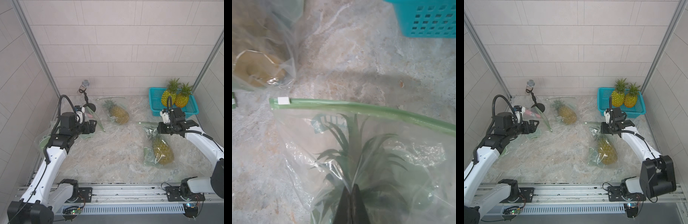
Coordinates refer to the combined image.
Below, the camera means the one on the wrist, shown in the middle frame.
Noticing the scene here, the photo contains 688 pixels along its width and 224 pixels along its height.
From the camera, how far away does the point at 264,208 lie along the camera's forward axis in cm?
27.6

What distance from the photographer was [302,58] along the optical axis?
0.933 ft

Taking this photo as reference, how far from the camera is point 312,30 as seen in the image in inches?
11.14

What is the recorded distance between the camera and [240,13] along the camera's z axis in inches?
8.07

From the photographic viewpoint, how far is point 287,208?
0.256 metres

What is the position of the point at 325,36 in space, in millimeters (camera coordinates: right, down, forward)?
(-38, -144, 270)

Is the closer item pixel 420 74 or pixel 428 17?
pixel 428 17

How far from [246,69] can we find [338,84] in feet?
0.478

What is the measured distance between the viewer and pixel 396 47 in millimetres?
217

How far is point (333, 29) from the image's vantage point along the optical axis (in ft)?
0.871

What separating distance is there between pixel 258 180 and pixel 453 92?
1.359ft

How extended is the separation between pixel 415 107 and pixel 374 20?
6.54 inches

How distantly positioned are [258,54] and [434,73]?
0.270 m

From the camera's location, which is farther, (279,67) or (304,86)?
(304,86)

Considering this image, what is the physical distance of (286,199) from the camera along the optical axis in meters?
0.259

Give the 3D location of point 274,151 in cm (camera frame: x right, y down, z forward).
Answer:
(-15.3, 8.3, 28.4)
